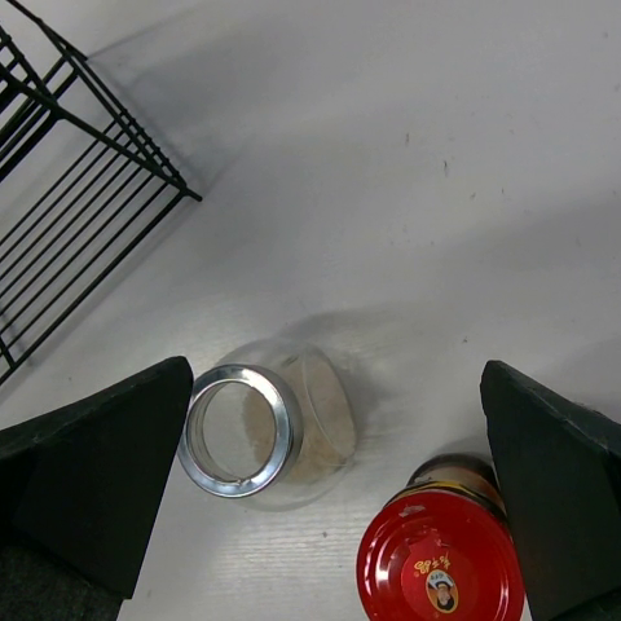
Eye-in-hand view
Which way is the red-lidded jar @ [437, 556], left or right of the gripper jaws?
In the photo, the red-lidded jar @ [437, 556] is found to the right of the gripper.
